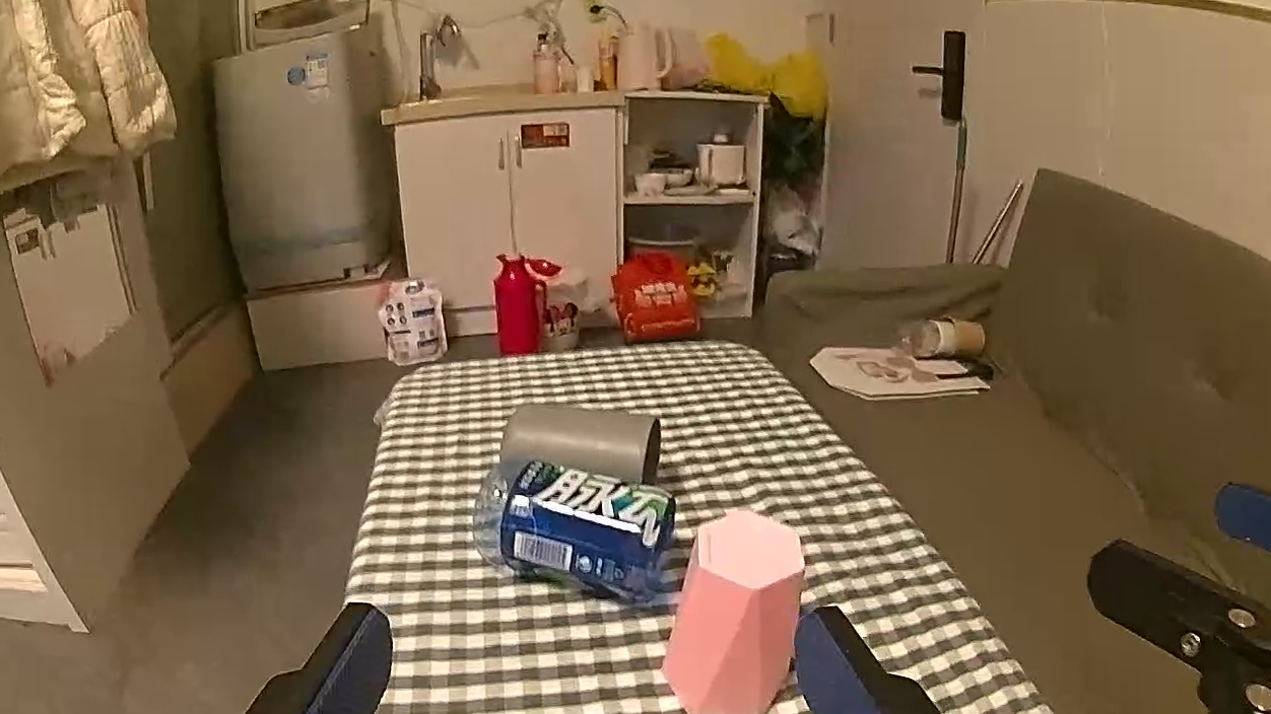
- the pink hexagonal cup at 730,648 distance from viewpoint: 26.6 centimetres
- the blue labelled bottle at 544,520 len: 11.3 centimetres
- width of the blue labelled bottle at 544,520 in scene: 6.4 centimetres
